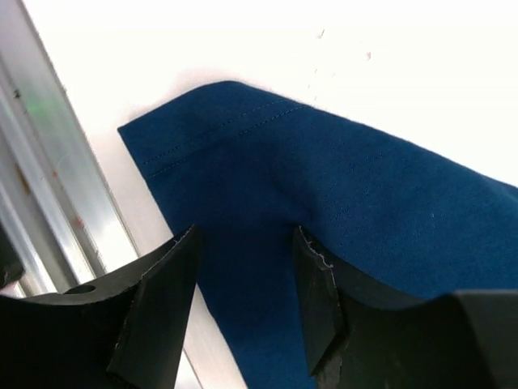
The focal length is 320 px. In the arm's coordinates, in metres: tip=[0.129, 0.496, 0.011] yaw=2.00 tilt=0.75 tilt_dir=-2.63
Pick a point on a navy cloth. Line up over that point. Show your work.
Navy cloth: pixel (239, 161)
Where the gripper would land: (245, 234)
Gap right in the image ~ -0.001 m
Gap up in the image ~ 0.034 m
Image right, in the arm's axes = (cos(yaw), sin(yaw)) = (cos(2.00), sin(2.00)) = (-0.416, 0.909)
Image up, in the arm's axes = (-sin(yaw), cos(yaw)) = (-0.909, -0.416)
Move = gap right * image right + gap up * image up = -0.001 * (-0.416, 0.909) + 0.034 * (-0.909, -0.416) = (-0.030, -0.015) m
New position = tip + move = (0.129, 0.496) + (-0.030, -0.015) = (0.099, 0.481) m
Length of the move = sqrt((-0.030)**2 + (-0.015)**2) = 0.034 m
Already lined up (within 0.02 m)? 0.034 >= 0.02, so no
